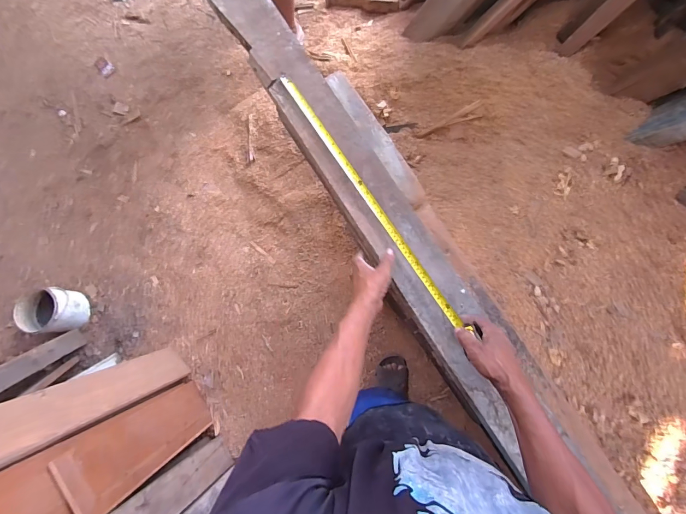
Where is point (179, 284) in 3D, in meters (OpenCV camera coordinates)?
(-0.699, 0.116, 1.508)

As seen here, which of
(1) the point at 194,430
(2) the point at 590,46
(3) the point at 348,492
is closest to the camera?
(3) the point at 348,492

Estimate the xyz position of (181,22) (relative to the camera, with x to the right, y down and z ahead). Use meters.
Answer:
(-0.782, -1.133, 1.699)

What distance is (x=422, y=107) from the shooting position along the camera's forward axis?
128.5 centimetres

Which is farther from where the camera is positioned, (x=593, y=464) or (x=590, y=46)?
(x=590, y=46)

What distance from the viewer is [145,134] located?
1601 millimetres

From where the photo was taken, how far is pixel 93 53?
1.67 meters

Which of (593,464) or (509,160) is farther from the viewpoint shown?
(509,160)

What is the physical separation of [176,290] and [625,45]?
1731 millimetres

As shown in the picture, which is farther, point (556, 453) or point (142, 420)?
point (142, 420)

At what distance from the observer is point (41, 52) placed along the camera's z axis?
1700 millimetres

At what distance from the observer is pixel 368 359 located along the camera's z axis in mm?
1376

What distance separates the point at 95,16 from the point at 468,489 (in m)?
2.34

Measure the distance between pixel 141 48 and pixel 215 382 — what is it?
1.58 meters

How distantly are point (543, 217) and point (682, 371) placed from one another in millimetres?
502

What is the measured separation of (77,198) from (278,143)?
0.96 m

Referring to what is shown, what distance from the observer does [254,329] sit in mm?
1459

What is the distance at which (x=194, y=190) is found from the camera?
153.7 centimetres

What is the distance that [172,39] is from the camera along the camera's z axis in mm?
1684

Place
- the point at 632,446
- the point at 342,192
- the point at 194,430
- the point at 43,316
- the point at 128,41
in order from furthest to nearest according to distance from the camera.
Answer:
the point at 128,41 → the point at 43,316 → the point at 194,430 → the point at 632,446 → the point at 342,192

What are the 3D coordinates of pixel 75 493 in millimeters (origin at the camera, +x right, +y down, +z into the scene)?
(-657, 580, 862)

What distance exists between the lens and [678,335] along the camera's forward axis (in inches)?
35.02

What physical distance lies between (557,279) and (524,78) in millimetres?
636
